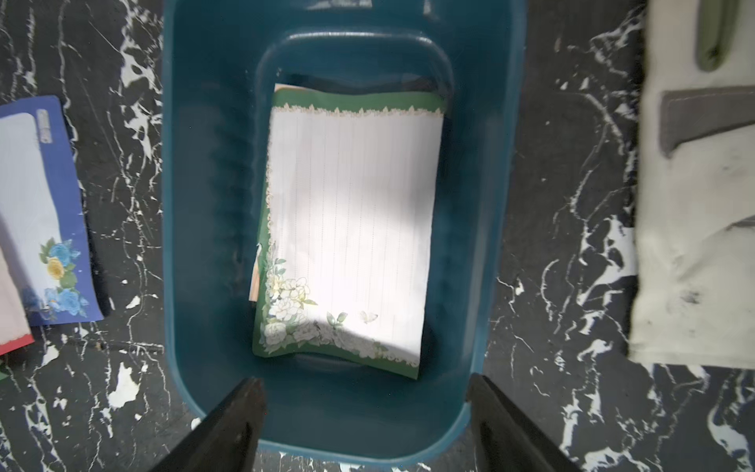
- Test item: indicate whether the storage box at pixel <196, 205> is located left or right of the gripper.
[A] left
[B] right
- [A]
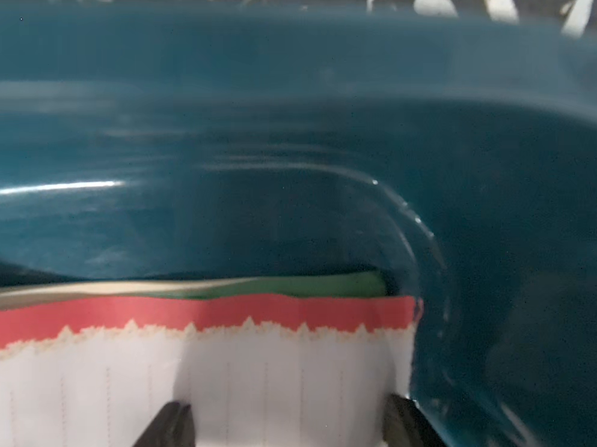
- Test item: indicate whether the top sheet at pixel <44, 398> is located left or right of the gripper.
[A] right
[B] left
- [B]
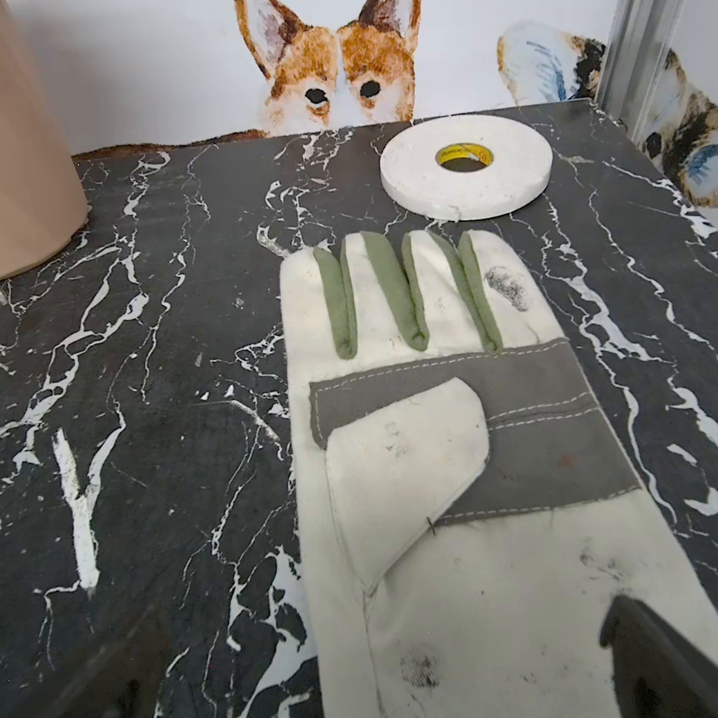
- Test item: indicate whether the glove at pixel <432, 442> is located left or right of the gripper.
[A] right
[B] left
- [A]
